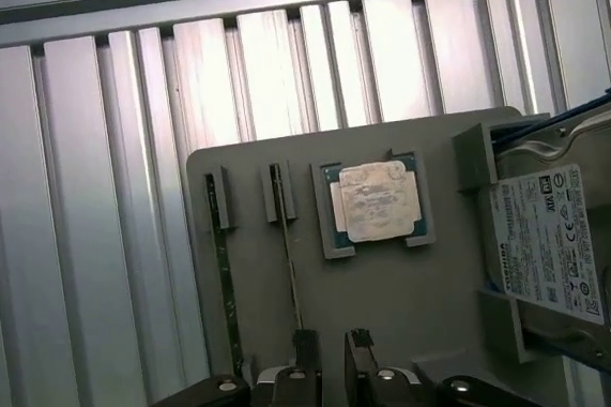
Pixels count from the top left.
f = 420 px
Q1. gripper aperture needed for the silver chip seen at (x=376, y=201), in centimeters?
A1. Around 4.4 cm.

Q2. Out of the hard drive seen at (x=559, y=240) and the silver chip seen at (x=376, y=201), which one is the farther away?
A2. The silver chip.

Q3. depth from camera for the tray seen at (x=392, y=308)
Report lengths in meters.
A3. Around 0.248 m.

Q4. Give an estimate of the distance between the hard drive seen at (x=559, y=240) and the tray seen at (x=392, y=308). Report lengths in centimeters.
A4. Around 10.2 cm.

